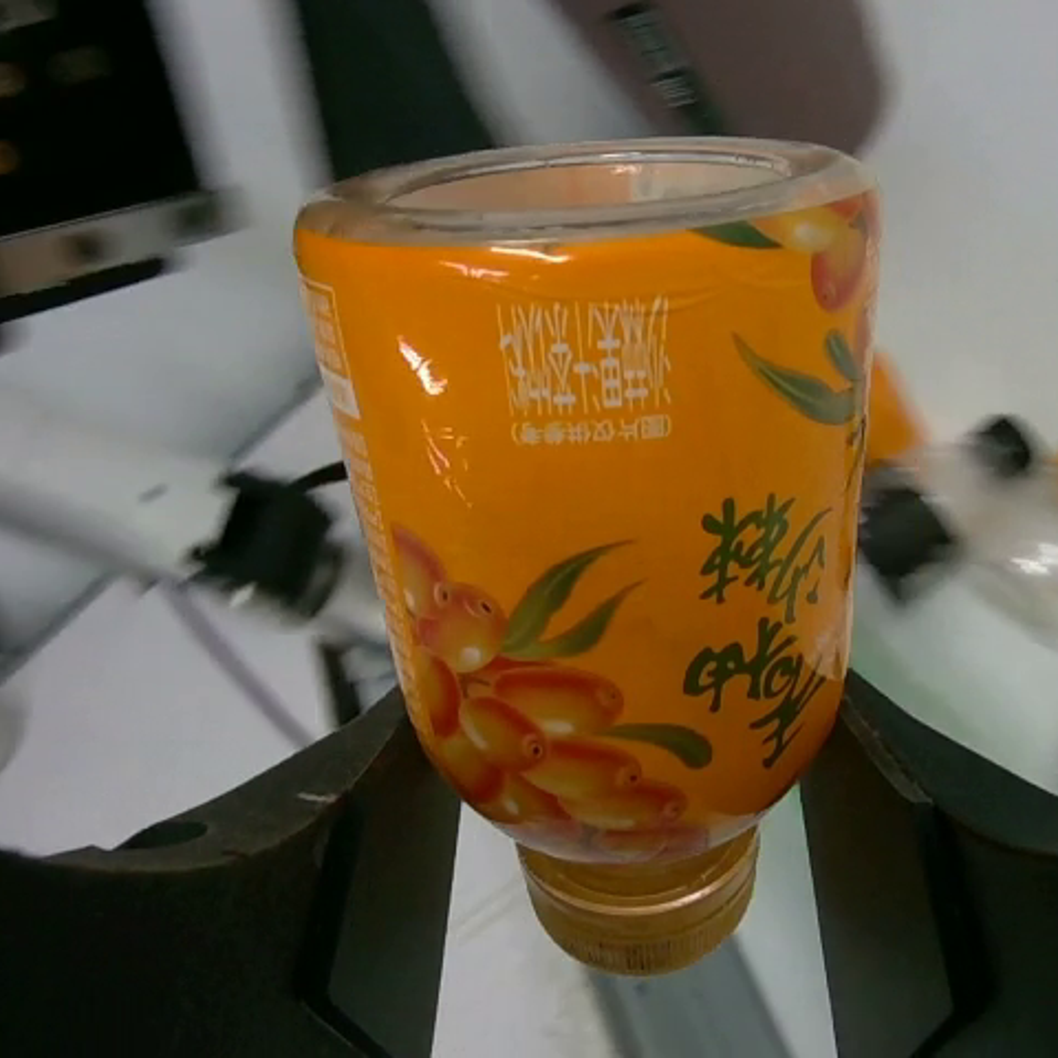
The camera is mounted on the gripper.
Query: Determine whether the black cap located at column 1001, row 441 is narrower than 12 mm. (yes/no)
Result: No.
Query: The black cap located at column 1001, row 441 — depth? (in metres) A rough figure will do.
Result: 0.41 m.
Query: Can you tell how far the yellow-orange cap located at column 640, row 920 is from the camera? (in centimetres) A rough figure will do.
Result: 12 cm.
